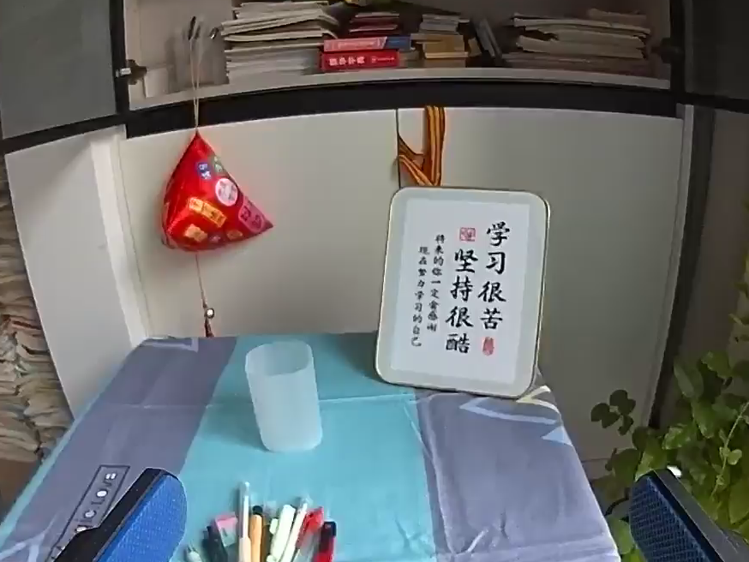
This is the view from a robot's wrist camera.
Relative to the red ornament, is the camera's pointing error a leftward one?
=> No
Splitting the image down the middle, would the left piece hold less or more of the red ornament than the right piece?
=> More
